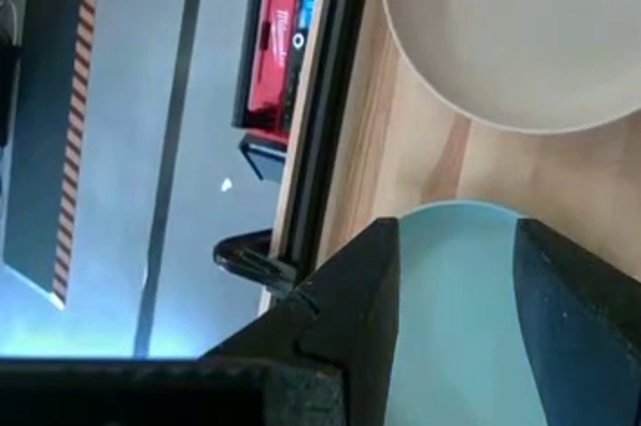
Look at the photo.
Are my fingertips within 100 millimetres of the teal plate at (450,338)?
No.

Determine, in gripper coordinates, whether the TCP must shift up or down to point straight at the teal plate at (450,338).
Down.

